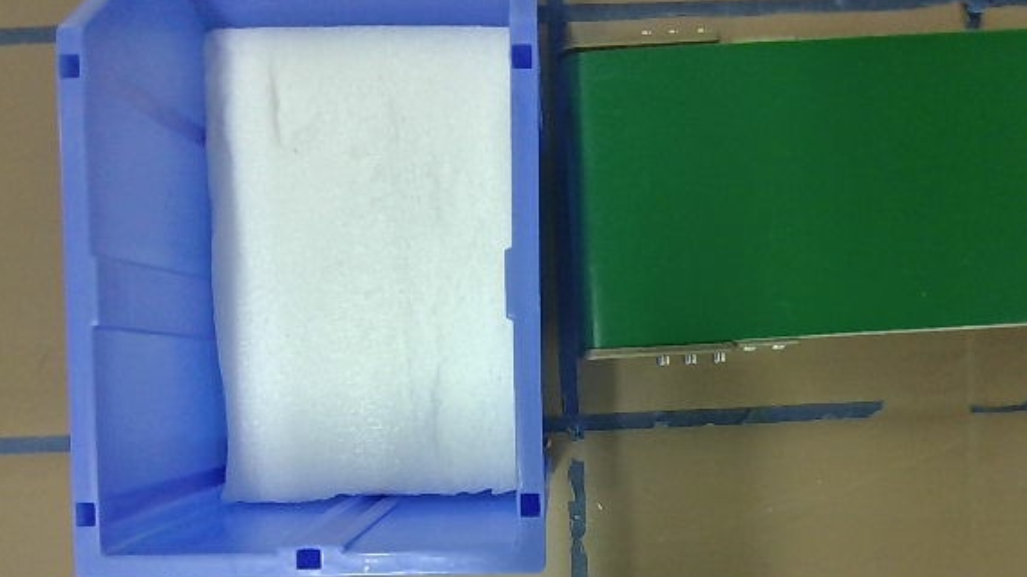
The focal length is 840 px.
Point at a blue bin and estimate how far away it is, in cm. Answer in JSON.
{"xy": [149, 438], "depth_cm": 40.0}
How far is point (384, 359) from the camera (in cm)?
45.8
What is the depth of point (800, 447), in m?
0.50
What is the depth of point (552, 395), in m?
0.50
